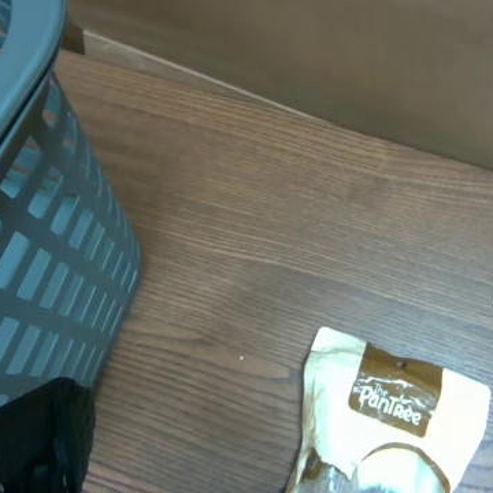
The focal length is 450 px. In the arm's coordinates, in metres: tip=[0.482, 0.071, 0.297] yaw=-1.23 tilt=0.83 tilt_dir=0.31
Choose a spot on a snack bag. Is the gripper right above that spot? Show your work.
Snack bag: pixel (396, 411)
Where the gripper would land: (287, 419)
Offset right in the picture ≈ 0.087 m
Offset up in the picture ≈ 0.005 m
Picture right, in the arm's axes = (cos(yaw), sin(yaw)) = (cos(-1.23), sin(-1.23)) = (0.334, -0.942)
Picture up, in the arm's axes = (-sin(yaw), cos(yaw)) = (0.942, 0.334)
Move = offset right × picture right + offset up × picture up = 0.087 × (0.334, -0.942) + 0.005 × (0.942, 0.334) = (0.034, -0.080) m
Target = tip + move = (0.482, 0.071) + (0.034, -0.080) = (0.516, -0.009) m
Distance to move = √(0.034² + (-0.080)²) = 0.087 m
Lined up (within 0.02 m)? 0.087 ≥ 0.02, so no
